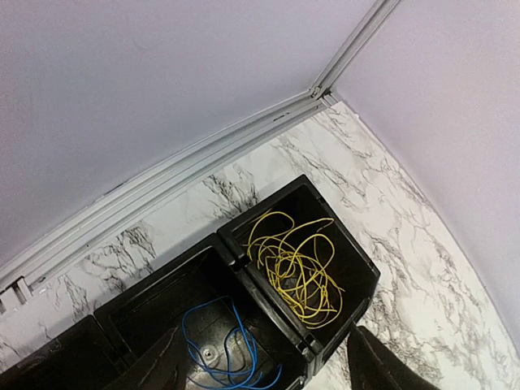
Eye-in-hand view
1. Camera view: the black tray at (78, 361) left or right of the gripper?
left
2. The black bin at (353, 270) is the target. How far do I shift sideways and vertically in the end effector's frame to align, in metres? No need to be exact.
right: 0.10; down: 0.11
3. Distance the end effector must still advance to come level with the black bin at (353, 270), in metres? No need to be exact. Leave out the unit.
0.17
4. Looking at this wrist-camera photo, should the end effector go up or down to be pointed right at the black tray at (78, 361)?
down
